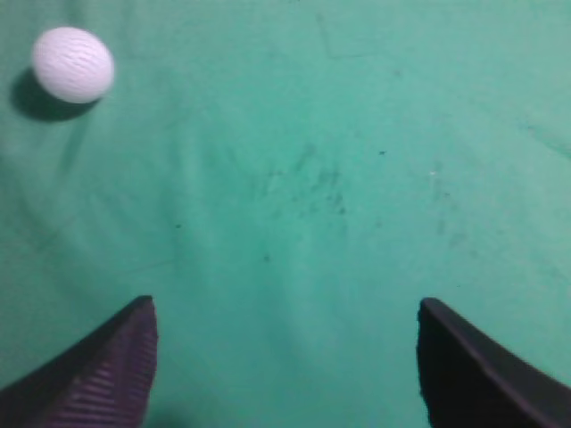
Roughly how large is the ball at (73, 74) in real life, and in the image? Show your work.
Physical size ≈ 3.9 cm
Edges: (73, 28), (73, 102)
Size in the image = 102 - 28 = 74 px
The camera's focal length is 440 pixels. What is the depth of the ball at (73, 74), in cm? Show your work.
Depth = focal length * physical size / size in the image = 440 * 3.9 / 74 = 23.2 cm
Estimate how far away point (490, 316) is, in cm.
24.4
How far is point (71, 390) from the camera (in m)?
0.072
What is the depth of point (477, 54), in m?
0.283
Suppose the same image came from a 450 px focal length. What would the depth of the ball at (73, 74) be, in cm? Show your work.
Depth = focal length * physical size / size in the image = 450 * 3.9 / 74 = 23.7 cm
